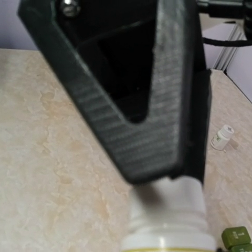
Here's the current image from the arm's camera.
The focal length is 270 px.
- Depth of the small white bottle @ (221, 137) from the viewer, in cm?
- The small white bottle @ (221, 137) sits about 53.5 cm away.
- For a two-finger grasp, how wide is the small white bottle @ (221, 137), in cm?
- Best guess: 2.8 cm.
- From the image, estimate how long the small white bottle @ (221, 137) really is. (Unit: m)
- Roughly 0.056 m at its longest.
